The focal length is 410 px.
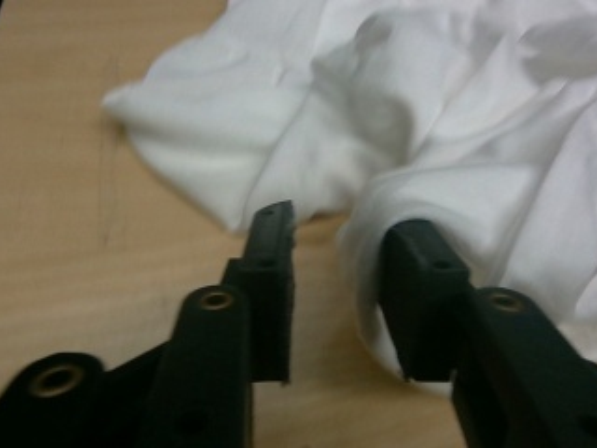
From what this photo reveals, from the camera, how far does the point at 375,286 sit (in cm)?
10.7

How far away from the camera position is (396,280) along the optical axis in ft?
0.30

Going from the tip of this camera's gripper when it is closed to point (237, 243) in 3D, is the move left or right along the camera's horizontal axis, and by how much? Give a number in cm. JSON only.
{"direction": "left", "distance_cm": 3.9}

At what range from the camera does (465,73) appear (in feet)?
0.65

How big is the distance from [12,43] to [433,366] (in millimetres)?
341

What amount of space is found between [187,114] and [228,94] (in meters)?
0.03

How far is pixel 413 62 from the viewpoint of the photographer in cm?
18.9

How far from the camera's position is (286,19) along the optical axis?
0.27 m

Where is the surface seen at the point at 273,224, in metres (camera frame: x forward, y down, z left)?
(0.103, 0.000, 0.006)

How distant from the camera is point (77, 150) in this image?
0.23 meters

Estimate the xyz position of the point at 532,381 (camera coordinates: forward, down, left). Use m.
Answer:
(0.054, 0.021, -0.032)

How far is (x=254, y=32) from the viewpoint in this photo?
0.861 feet

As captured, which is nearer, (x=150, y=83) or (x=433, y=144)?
(x=433, y=144)

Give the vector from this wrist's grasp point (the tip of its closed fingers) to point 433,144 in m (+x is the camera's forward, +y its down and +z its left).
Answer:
(0.065, -0.043, -0.050)

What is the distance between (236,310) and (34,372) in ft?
0.10

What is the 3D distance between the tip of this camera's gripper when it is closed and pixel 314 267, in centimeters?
8.1

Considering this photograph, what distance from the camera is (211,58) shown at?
245 millimetres

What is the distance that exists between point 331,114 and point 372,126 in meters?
0.03

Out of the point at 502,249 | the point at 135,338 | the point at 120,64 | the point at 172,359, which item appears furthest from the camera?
the point at 120,64

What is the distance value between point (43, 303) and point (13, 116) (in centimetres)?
13.2

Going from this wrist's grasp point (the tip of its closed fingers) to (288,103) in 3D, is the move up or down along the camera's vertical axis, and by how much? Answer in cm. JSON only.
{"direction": "up", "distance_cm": 7.4}

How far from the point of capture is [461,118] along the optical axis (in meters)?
0.19

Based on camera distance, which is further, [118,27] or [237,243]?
[118,27]

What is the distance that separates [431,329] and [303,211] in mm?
128

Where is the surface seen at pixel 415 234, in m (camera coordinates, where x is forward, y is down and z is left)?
(0.093, 0.002, -0.027)

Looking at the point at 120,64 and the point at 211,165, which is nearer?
the point at 211,165

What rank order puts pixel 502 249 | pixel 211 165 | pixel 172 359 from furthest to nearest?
pixel 211 165, pixel 502 249, pixel 172 359
